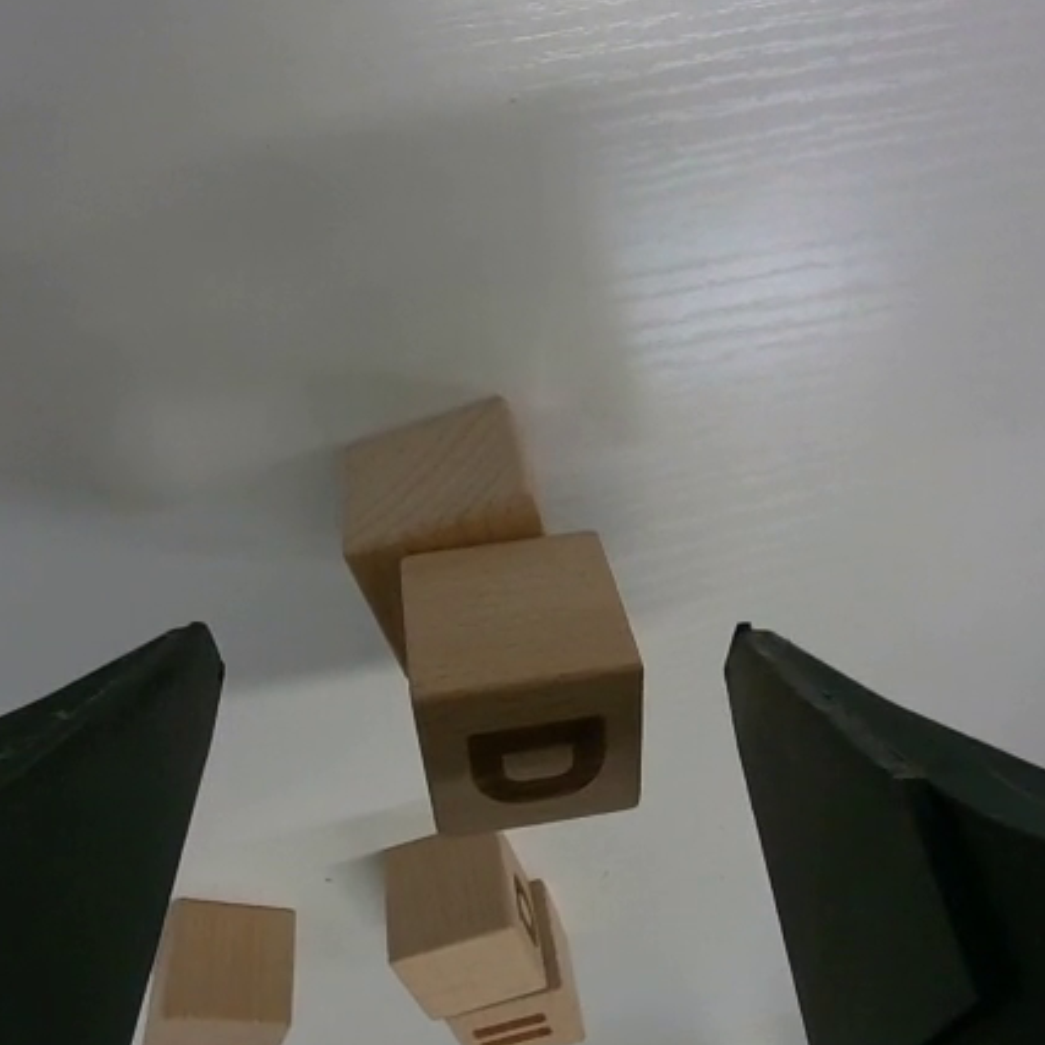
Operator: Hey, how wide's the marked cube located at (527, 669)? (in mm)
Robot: About 28 mm
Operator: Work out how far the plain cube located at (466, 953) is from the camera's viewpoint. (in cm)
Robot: About 21.0 cm
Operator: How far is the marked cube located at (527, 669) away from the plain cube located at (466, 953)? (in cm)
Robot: About 12.0 cm
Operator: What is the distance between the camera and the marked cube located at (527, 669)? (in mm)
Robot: About 118 mm
